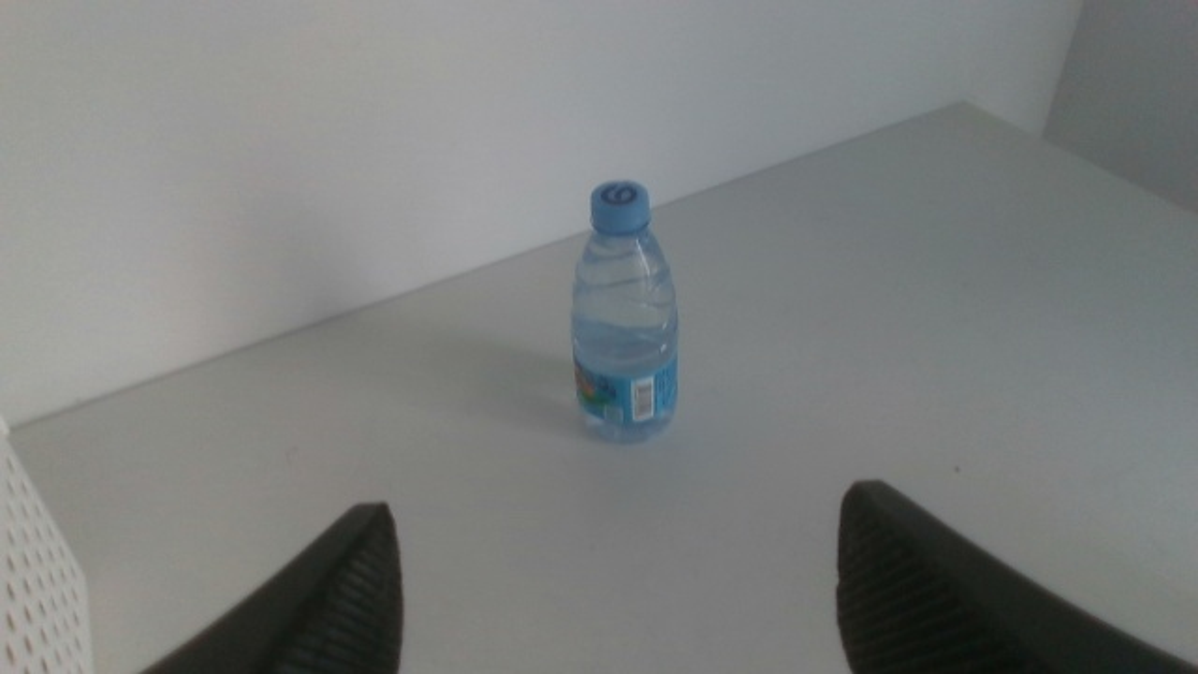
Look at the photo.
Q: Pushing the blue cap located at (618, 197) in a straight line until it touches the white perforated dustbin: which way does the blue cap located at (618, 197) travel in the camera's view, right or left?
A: left
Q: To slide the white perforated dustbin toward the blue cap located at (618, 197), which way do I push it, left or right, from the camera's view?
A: right
